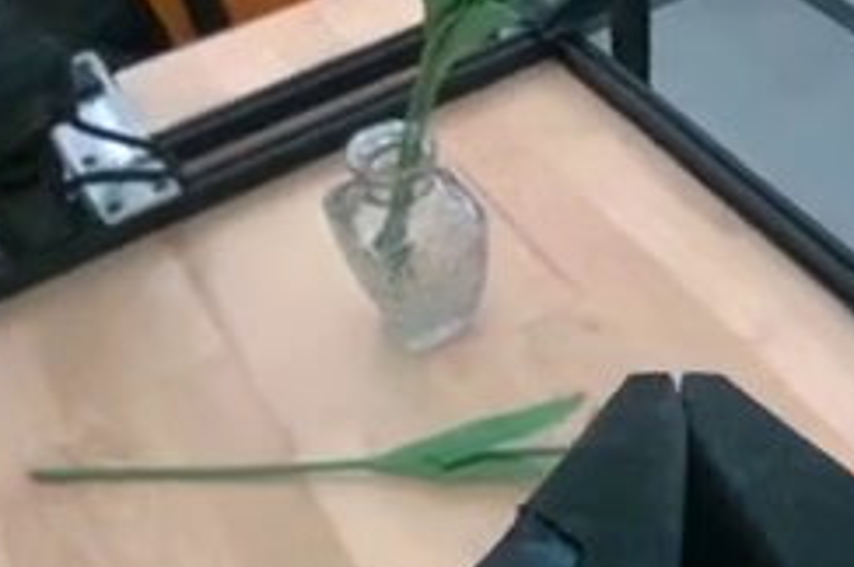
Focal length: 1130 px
Q1. How much is the width of the vase at (404, 211), in centimetres?
A1. 7.2 cm

